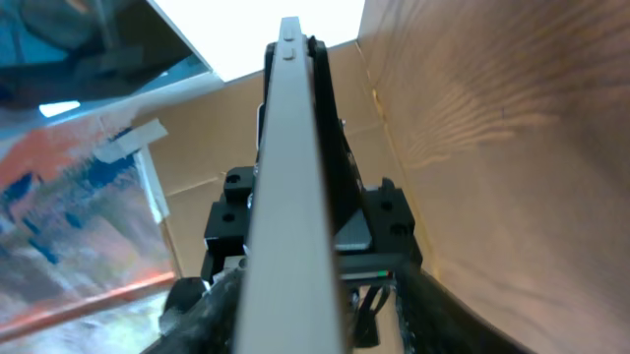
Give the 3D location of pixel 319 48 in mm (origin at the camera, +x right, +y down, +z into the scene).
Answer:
(3, -44, 112)

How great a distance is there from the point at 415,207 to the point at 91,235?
0.79m

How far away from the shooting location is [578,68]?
0.22 m

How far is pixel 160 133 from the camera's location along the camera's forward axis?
777mm

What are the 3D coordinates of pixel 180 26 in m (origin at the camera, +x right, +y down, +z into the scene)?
(-0.230, -0.261, 0.555)

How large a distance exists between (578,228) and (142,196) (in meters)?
0.81

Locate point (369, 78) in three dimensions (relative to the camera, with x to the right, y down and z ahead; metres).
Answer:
(0.138, -0.233, 0.765)

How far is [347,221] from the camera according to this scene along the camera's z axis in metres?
0.12

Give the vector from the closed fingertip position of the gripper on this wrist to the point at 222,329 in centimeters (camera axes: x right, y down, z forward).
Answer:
(-2.1, 0.2, -1.8)

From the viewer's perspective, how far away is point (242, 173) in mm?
177

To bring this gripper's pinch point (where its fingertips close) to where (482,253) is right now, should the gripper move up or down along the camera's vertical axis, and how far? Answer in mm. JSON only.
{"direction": "down", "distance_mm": 80}

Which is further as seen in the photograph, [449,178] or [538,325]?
[449,178]

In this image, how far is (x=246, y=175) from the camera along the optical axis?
175mm

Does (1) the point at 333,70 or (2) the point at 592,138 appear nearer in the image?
(2) the point at 592,138

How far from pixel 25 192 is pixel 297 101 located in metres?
1.00

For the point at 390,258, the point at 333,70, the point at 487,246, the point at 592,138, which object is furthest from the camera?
the point at 333,70

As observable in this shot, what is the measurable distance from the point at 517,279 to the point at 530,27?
0.30 metres

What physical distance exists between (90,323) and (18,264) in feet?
0.77

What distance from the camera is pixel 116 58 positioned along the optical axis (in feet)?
2.15

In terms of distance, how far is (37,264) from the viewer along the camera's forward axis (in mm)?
782

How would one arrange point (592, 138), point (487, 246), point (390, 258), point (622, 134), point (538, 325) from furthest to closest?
point (487, 246) → point (538, 325) → point (592, 138) → point (622, 134) → point (390, 258)

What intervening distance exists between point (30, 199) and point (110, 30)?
51.5 centimetres

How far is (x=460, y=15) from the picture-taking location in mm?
335

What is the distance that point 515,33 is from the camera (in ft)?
0.88

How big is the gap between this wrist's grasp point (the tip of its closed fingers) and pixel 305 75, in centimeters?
6.6

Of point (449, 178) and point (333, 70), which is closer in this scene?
point (449, 178)

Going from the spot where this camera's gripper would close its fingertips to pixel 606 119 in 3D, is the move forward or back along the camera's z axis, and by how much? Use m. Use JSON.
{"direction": "forward", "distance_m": 0.118}
